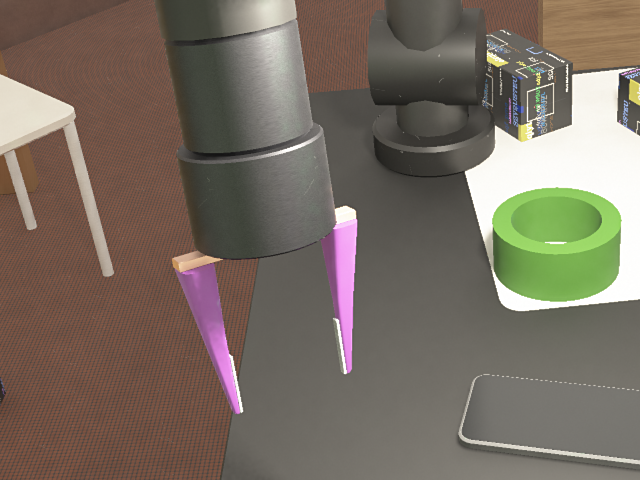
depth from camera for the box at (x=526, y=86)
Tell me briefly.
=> Depth: 110 cm.
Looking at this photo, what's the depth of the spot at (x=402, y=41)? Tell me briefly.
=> Approximately 104 cm.
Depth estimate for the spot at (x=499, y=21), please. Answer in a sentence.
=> The camera is 383 cm from the spot at (x=499, y=21).
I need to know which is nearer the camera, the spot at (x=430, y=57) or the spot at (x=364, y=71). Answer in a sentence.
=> It looks like the spot at (x=430, y=57) is nearer.
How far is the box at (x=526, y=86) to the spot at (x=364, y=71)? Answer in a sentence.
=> That's roughly 254 cm.
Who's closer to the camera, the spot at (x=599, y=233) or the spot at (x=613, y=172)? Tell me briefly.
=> Looks like the spot at (x=599, y=233).
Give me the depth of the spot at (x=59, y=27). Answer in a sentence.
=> I'd say 431 cm.
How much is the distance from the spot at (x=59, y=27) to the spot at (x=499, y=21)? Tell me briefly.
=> Estimated: 177 cm.
